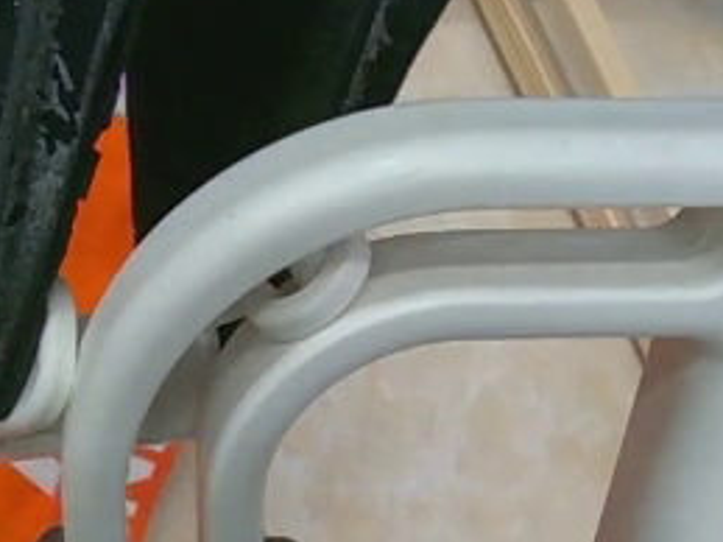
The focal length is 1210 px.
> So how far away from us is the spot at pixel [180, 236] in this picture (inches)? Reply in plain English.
Close to 3.7 in.
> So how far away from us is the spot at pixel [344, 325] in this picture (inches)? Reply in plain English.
Close to 4.0 in.
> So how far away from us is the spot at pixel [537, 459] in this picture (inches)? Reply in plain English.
Close to 16.6 in.
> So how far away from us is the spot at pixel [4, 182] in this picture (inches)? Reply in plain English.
Close to 3.7 in.
